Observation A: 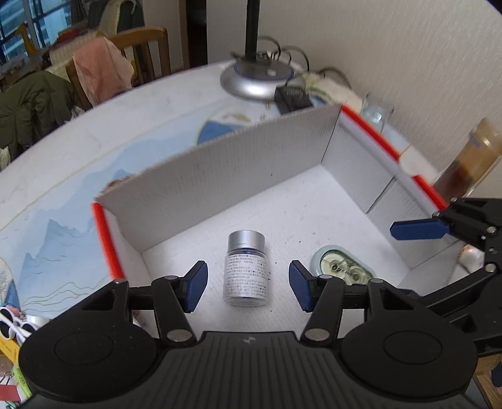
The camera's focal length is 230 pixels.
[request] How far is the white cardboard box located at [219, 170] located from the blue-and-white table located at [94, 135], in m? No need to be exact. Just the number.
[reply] 0.31
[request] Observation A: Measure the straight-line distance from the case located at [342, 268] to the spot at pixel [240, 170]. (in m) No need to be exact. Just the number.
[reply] 0.15
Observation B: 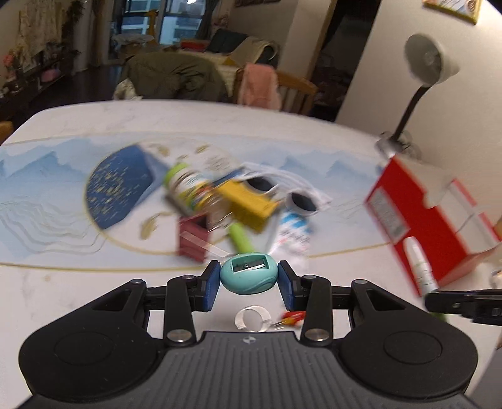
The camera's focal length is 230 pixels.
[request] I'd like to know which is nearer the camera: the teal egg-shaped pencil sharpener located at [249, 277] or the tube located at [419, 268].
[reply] teal egg-shaped pencil sharpener
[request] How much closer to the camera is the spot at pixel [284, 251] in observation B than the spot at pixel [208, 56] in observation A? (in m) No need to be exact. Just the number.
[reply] 0.67
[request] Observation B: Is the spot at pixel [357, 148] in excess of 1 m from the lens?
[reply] no
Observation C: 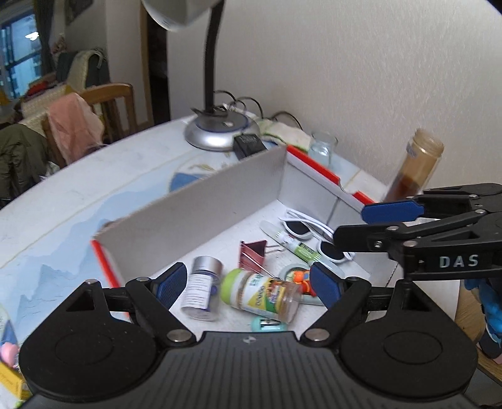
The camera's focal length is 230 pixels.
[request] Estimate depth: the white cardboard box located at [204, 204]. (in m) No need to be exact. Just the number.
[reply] 0.29
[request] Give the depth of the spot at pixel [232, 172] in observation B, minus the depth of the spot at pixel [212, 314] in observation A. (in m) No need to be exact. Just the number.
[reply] 0.15
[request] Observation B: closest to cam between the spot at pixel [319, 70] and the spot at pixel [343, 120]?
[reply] spot at pixel [343, 120]
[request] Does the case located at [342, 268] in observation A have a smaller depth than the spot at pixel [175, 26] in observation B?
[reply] yes
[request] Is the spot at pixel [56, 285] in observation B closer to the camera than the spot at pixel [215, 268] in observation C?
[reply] yes
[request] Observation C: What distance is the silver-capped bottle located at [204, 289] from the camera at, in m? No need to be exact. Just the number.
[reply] 0.24
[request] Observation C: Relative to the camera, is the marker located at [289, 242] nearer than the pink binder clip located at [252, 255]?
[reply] no
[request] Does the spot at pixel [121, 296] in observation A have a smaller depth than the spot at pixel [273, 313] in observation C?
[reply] yes
